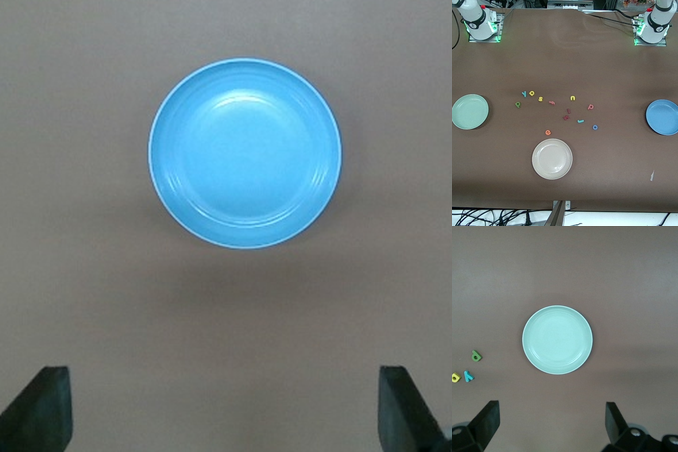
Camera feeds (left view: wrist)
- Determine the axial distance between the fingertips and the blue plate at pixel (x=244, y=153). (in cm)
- 39cm
